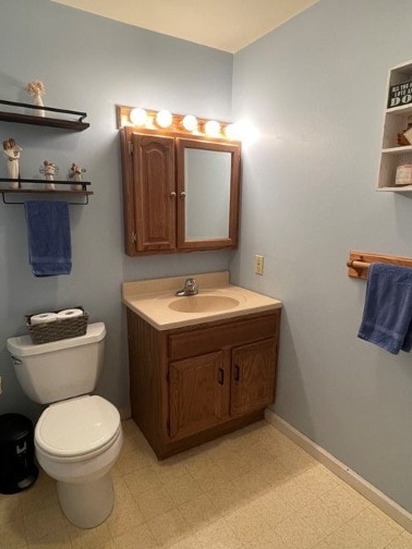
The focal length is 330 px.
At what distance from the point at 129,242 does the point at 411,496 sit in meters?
1.87

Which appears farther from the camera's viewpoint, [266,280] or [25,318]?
[266,280]

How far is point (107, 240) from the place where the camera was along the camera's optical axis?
1955 millimetres

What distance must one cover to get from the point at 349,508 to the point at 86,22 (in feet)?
9.15

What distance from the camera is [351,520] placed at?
60.8 inches

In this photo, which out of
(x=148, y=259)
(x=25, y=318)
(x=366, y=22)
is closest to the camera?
(x=366, y=22)

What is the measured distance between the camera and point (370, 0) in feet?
4.76

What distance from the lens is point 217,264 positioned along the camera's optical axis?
239cm

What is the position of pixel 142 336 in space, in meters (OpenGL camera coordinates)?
(-0.37, -0.35, -1.87)

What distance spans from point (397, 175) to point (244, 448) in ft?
5.47

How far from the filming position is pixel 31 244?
1.65 metres

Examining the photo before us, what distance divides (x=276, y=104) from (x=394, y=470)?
1.99 metres

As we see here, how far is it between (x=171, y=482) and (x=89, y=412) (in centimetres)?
60

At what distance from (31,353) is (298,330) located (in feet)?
4.74

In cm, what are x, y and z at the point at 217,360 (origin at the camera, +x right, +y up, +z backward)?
(6, -48, -184)

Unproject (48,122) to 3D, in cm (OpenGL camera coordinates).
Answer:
(-79, 75, -164)

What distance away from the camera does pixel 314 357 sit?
6.12ft

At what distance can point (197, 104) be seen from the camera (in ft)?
6.93

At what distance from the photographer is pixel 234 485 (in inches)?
67.5

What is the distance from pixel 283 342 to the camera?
206 centimetres

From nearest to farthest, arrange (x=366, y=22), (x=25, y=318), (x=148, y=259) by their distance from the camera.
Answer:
1. (x=366, y=22)
2. (x=25, y=318)
3. (x=148, y=259)

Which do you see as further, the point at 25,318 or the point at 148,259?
the point at 148,259
